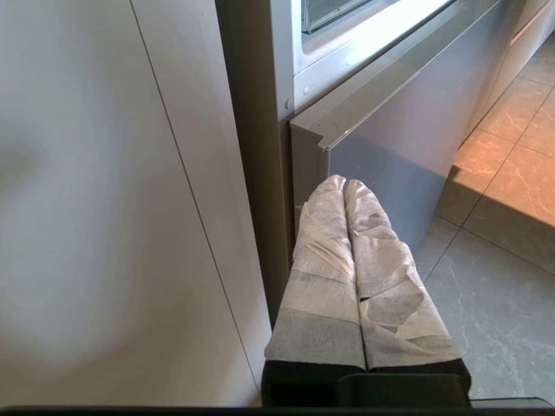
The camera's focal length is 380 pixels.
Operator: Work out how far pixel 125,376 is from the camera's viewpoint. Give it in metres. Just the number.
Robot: 0.349
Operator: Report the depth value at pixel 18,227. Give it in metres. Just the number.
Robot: 0.214
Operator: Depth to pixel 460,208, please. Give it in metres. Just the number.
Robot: 1.296
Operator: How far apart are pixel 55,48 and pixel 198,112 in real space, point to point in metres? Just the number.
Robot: 0.112
